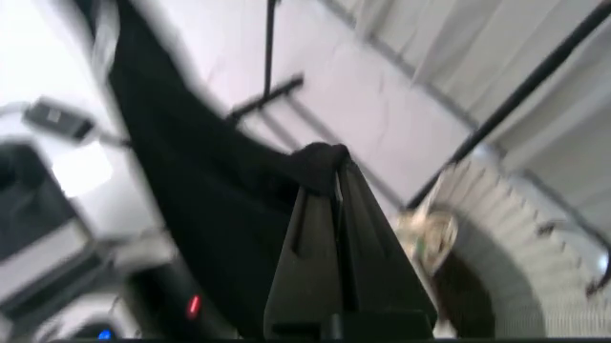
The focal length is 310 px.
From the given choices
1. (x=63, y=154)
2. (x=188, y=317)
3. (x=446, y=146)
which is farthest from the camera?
(x=446, y=146)

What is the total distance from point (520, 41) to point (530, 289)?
86.4cm

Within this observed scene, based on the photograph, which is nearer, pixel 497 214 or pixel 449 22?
pixel 497 214

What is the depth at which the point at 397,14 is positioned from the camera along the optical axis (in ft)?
4.66

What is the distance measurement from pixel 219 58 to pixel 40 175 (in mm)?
1030

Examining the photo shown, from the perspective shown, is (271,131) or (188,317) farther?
(271,131)

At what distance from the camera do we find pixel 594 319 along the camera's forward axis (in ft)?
1.91

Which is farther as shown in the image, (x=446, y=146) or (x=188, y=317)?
(x=446, y=146)

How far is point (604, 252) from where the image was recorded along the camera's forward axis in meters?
1.15

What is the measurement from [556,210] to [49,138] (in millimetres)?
1952

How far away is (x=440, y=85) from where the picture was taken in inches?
55.82

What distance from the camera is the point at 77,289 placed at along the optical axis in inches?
18.55

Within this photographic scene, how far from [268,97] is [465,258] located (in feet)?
3.05

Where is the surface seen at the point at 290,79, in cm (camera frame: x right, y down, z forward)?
(-5.5, -40.8, 136.7)

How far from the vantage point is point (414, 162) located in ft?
4.15

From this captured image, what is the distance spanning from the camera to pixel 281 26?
62.20 inches

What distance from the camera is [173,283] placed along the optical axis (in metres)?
0.70

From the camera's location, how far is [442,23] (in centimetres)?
123.3

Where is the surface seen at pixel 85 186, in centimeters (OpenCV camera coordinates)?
(-73.2, 4.9, 103.1)

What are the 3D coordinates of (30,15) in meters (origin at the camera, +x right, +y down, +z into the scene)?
(-1.226, -0.702, 1.374)

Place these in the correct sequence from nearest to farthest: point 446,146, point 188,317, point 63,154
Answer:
point 188,317 < point 63,154 < point 446,146

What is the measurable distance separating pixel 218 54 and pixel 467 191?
118.6 cm

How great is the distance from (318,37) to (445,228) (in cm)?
131.7
